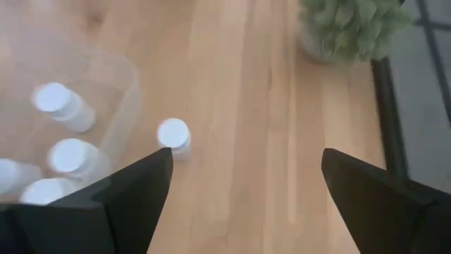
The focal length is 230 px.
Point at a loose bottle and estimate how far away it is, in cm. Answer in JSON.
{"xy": [173, 134], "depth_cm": 26.2}
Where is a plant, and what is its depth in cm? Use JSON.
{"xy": [349, 25], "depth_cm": 28.9}
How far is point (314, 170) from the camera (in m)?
0.351
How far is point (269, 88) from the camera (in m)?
0.381
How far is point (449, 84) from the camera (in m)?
1.466
